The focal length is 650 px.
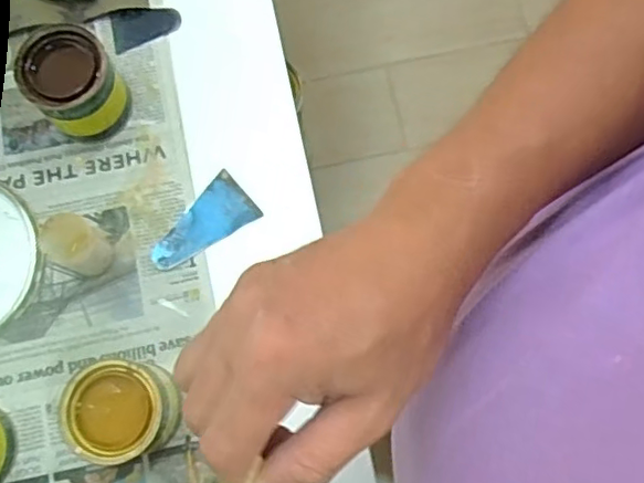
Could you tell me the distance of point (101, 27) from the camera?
1.932 ft

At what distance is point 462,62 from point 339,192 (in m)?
0.394

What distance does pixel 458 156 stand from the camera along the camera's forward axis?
0.286 m

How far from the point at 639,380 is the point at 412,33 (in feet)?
4.272

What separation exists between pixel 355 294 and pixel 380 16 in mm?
1269

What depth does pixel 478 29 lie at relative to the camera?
1.461 meters

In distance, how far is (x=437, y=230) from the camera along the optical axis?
272mm

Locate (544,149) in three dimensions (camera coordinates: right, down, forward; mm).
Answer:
(94, -39, 279)

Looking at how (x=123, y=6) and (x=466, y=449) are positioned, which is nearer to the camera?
(x=466, y=449)

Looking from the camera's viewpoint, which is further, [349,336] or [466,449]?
[466,449]

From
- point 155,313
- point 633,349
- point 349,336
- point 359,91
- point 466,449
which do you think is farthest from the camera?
point 359,91

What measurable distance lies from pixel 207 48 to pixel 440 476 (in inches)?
17.07

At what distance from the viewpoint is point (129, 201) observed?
22.05 inches

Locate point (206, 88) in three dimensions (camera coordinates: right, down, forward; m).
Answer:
(-0.102, -0.134, 0.577)

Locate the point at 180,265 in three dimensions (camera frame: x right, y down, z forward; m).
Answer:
(-0.119, 0.021, 0.551)

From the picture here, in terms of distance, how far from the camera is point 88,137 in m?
0.569

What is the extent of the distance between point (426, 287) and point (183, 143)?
0.362 meters

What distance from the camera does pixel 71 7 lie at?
0.585 m

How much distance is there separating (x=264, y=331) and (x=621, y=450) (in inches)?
5.08

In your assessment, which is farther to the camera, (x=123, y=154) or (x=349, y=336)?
(x=123, y=154)

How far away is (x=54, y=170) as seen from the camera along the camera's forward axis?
0.564m

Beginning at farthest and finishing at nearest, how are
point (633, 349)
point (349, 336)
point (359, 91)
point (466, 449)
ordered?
1. point (359, 91)
2. point (466, 449)
3. point (349, 336)
4. point (633, 349)

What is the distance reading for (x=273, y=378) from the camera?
24.4cm
